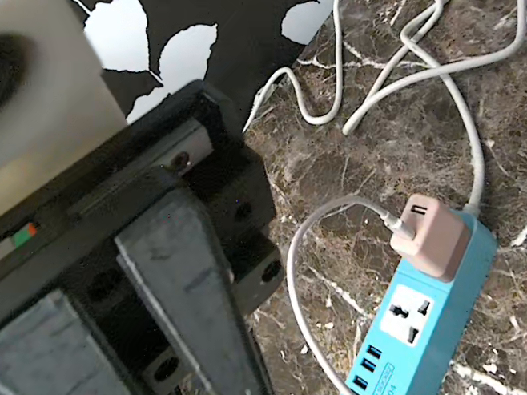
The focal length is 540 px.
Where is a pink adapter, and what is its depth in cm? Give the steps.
Position in the image: (427, 239)
Opposite edges: (415, 267), (448, 206)
Size in the image = √((448 - 415)² + (267 - 206)²) = 69 px
Actual size ≈ 4.3 cm
Distance from the camera = focal length · actual size / size in the image = 540 · 4.3 / 69 = 33.7 cm
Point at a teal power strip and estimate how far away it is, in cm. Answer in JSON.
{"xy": [418, 334], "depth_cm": 36.7}
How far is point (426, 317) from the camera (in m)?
0.371
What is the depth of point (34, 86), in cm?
8.6
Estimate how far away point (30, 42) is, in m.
0.078
